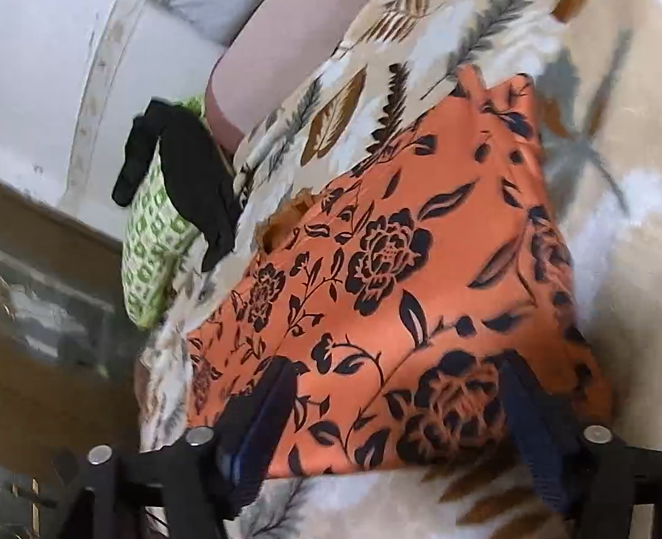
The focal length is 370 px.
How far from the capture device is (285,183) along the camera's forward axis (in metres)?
0.55

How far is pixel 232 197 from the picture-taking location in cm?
69.9

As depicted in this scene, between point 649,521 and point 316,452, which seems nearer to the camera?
point 649,521

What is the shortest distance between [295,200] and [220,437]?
359 millimetres

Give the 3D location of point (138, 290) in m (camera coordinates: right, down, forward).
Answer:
(-0.487, 0.053, 0.842)

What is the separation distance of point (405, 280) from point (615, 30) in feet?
0.74

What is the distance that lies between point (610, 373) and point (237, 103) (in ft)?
2.53

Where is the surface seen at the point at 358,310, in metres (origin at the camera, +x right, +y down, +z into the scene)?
(0.018, 0.027, 0.245)

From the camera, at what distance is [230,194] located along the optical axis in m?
0.70

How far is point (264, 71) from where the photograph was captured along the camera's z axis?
0.64 meters

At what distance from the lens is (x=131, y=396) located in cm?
115.3

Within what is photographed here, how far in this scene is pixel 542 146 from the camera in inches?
7.75

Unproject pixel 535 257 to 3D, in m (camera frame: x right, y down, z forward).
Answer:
(0.099, -0.005, 0.160)

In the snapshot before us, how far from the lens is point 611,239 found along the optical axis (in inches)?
5.52

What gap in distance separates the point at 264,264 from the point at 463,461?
298mm

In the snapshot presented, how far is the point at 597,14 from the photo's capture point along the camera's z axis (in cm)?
16.4

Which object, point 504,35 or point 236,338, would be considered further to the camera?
point 236,338

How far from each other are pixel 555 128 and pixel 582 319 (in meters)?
0.13

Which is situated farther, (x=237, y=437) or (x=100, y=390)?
(x=100, y=390)

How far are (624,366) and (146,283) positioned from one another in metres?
0.92

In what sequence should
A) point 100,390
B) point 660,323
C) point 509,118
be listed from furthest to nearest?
1. point 100,390
2. point 509,118
3. point 660,323

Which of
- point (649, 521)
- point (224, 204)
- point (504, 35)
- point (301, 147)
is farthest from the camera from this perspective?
point (224, 204)

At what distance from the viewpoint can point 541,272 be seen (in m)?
0.16
